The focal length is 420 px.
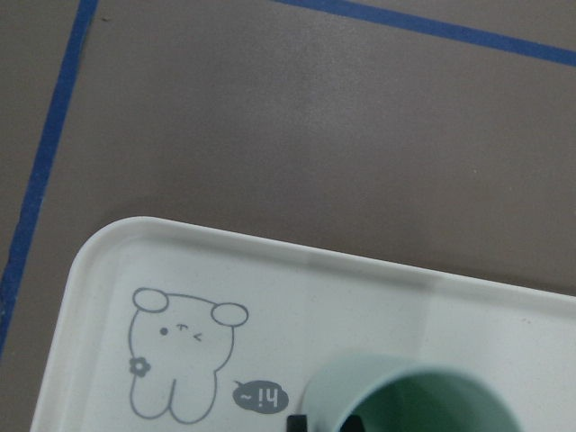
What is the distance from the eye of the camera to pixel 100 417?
0.680ft

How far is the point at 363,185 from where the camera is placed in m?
0.238

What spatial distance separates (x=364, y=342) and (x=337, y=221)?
67 millimetres

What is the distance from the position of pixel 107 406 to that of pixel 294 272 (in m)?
0.116

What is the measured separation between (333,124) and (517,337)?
0.158 m

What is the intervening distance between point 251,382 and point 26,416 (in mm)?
114

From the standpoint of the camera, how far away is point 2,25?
231 millimetres

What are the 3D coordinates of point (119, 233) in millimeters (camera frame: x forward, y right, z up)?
(214, -87, -10)

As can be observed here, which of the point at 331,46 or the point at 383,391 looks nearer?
the point at 383,391

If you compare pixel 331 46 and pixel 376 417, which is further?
pixel 331 46

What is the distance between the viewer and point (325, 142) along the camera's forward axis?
239mm

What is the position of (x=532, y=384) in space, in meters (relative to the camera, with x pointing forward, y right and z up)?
(0.229, 0.135, -0.094)

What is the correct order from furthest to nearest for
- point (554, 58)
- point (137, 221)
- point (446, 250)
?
point (554, 58)
point (446, 250)
point (137, 221)

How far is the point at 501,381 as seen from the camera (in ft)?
0.746

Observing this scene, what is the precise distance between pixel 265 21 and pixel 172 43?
0.183 feet

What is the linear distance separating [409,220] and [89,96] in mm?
193

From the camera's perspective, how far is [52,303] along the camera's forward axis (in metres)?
0.215

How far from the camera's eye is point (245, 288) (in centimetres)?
22.1

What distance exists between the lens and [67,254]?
219 mm

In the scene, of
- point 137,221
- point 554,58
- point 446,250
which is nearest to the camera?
point 137,221

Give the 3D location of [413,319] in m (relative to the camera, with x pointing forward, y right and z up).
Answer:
(0.227, 0.069, -0.057)

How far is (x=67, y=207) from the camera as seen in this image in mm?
222

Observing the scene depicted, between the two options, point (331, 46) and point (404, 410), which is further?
point (331, 46)
